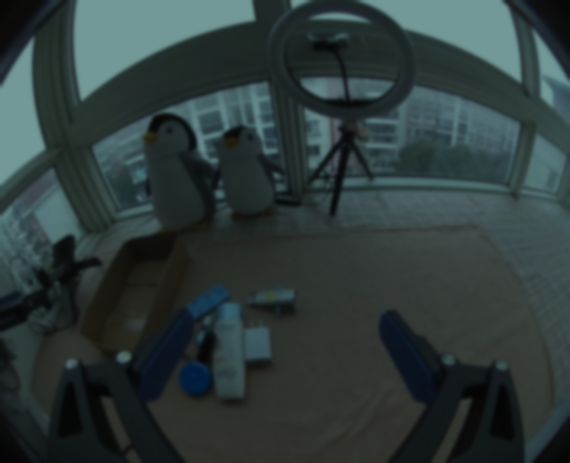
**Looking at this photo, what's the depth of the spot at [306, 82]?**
0.413 m

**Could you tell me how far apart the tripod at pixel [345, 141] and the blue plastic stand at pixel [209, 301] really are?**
0.425 m

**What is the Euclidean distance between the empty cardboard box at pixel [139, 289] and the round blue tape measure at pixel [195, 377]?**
0.253 m

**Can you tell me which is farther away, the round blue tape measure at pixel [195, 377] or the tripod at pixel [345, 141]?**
the tripod

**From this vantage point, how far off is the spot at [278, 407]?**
0.225 m

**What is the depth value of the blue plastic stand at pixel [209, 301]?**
0.354 m

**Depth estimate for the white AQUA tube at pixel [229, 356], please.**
0.260 m

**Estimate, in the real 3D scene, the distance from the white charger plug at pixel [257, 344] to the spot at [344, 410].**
0.147 m

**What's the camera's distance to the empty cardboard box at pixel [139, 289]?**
0.390 m

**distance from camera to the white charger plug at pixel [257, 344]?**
0.274 m

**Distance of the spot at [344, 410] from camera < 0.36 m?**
yes

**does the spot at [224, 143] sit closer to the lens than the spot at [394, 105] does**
no

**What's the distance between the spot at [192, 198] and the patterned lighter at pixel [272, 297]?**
0.322 m

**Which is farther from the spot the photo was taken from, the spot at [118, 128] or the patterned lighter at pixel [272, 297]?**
the spot at [118, 128]

